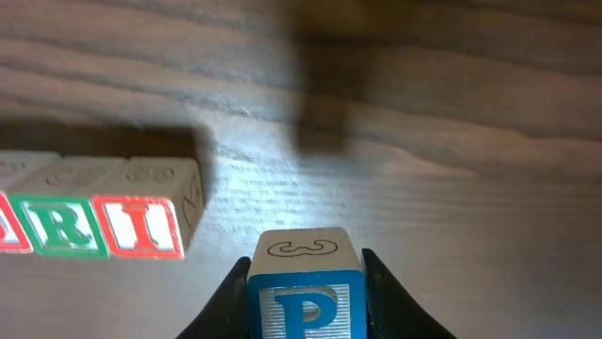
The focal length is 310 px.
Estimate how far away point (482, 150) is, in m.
0.129
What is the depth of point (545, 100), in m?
0.119
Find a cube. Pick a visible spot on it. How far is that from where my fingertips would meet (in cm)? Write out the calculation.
Where the fingertips would meet: pixel (297, 280), depth ≈ 9.5 cm
Cube: pixel (306, 283), depth ≈ 7.6 cm
Ahead = object depth - fingertip depth = 7.6 - 9.5 = -1.9 cm
Right of the fingertips ≈ 0.2 cm
Down from the fingertips ≈ -0.6 cm
Distance = √(ahead² + right² + down²) = √((-1.9)² + 0.2² + (-0.6)²) = 2.0 cm
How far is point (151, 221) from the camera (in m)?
0.112
